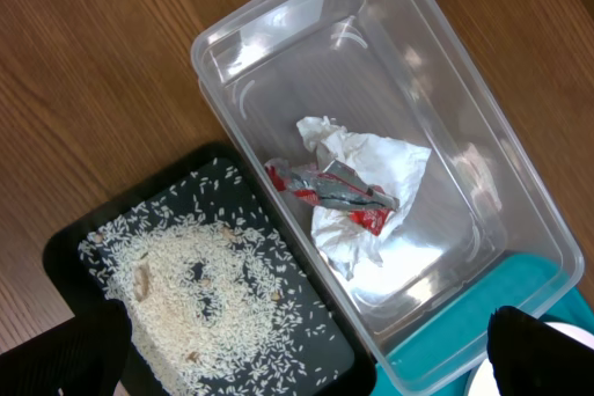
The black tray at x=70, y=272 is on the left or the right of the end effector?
Hmm, left.

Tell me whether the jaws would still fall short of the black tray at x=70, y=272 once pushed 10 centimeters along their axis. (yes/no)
Yes

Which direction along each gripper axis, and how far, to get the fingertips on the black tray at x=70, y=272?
It's 22.0 centimeters left, 14.6 centimeters down and 20.0 centimeters forward in the gripper's frame.

